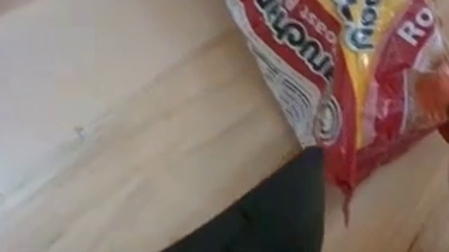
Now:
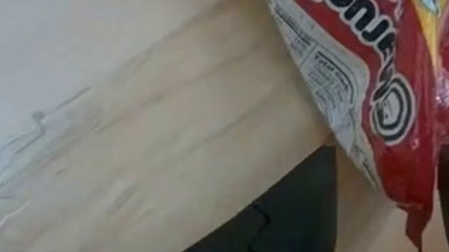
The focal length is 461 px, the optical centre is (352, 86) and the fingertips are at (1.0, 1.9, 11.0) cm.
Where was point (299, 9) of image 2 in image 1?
[268, 48]
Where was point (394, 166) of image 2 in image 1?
[329, 160]
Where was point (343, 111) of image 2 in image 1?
[304, 123]
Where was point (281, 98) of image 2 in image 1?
[259, 113]
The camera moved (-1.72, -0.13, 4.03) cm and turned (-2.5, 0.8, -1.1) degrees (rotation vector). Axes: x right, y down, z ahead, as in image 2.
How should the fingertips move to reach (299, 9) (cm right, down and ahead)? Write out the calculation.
Match in image 1: (268, 48)
Lens distortion: small
Corrected for the turn = (268, 48) rotated by (2.5, -0.8, 1.1) degrees = (262, 26)
Shift in x = 262 - 299 = -37 px
Pixels from centre = 262 - 352 = -90 px
Depth = (focal length * move right - pixels from centre * move ahead) / shift = (461 * (-1.72) - (-90) * 4.03) / (-37) = (-792.92 - (-362.7)) / (-37) = -430.22 / (-37) = 11.6 cm
Right of the camera = (x - centre x) * depth / focal length = (299 - 352) * 11.6 / 461 = -1.3 cm
Down from the camera = (y - centre y) * depth / focal length = (9 - 86) * 11.6 / 461 = -1.9 cm
From the fingertips = (right, down, depth) - fingertips = (-1.3, -1.9, 11.6) - (1.0, 1.9, 11.0) = (-2.3, -3.8, 0.6) cm
Is that point where the fingertips would close? no
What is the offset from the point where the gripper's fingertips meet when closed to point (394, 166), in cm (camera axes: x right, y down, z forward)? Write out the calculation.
Match in image 1: (329, 160)
Lens distortion: small
Corrected for the turn = (329, 160) rotated by (2.5, -0.8, 1.1) degrees = (321, 139)
Shift in x = 321 - 394 = -73 px
Pixels from centre = 321 - 352 = -31 px
Depth = (focal length * move right - pixels from centre * move ahead) / shift = (461 * (-1.72) - (-31) * 4.03) / (-73) = (-792.92 - (-124.93)) / (-73) = -667.99 / (-73) = 9.2 cm
Right of the camera = (x - centre x) * depth / focal length = (394 - 352) * 9.2 / 461 = 0.8 cm
Down from the camera = (y - centre y) * depth / focal length = (166 - 86) * 9.2 / 461 = 1.6 cm
From the fingertips = (right, down, depth) - fingertips = (0.8, 1.6, 9.2) - (1.0, 1.9, 11.0) = (-0.2, -0.3, -1.8) cm
Is that point where the fingertips would close? yes
